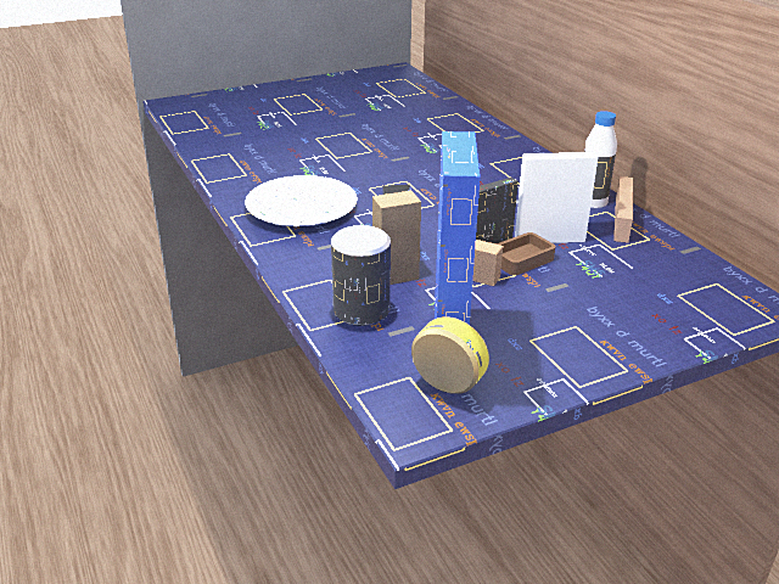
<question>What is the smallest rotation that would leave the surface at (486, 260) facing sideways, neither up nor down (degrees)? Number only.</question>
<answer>0</answer>
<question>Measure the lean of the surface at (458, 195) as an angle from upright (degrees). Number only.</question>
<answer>0</answer>
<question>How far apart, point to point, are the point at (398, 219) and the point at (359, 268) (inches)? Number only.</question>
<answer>4.6</answer>
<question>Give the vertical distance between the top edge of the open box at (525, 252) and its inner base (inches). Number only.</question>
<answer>0.6</answer>
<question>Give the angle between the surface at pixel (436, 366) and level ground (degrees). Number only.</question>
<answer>90</answer>
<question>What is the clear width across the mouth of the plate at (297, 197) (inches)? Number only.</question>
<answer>6.8</answer>
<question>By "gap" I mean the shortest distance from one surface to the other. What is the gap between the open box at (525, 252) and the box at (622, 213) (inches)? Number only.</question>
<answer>4.4</answer>
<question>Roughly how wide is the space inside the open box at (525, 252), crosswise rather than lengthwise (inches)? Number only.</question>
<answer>1.8</answer>
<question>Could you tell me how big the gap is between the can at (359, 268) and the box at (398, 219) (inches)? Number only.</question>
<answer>1.1</answer>
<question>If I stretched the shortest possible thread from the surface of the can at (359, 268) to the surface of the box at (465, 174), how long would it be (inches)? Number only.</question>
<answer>2.3</answer>
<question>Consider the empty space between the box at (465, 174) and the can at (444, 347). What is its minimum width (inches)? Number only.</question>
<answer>0.4</answer>
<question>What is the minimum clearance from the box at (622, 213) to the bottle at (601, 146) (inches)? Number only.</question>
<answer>0.5</answer>
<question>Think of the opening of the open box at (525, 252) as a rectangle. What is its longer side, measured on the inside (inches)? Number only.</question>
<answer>2.9</answer>
